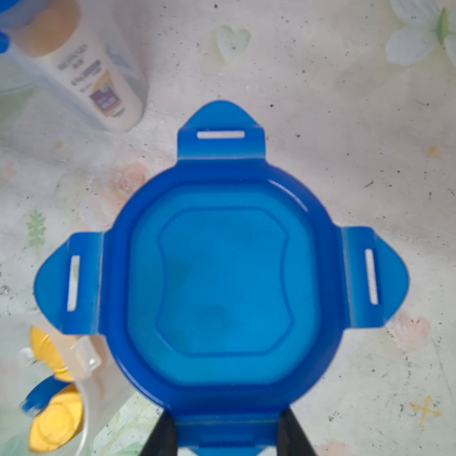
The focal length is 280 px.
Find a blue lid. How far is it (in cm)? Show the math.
Position in the image: (225, 283)
Opposite edges: (132, 382), (311, 193)
Span in the image = sqrt((311 - 132)^2 + (382 - 193)^2) = 260 px
Physical span: about 8.5 cm
Depth = focal length * physical span / span in the image = 280 * 8.5 / 260 = 9.2 cm
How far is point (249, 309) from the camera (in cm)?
9.6
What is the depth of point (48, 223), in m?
0.287
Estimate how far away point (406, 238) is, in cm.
25.0
